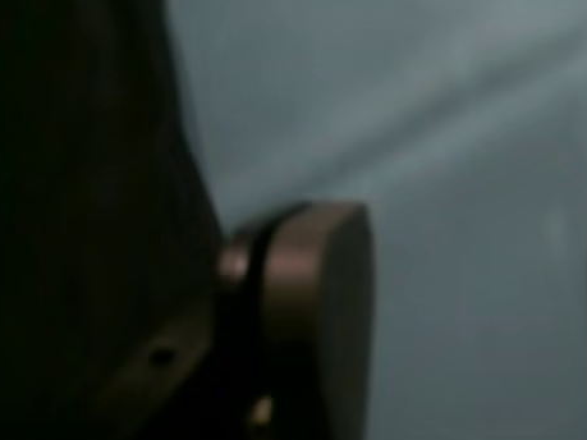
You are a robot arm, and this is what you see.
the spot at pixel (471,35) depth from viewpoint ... 0.264 metres.
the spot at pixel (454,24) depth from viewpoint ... 0.270 metres.
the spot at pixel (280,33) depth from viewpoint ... 0.315 metres.
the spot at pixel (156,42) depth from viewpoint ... 0.352 metres.
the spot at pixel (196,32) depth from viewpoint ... 0.342 metres.
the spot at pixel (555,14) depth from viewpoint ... 0.248 metres.
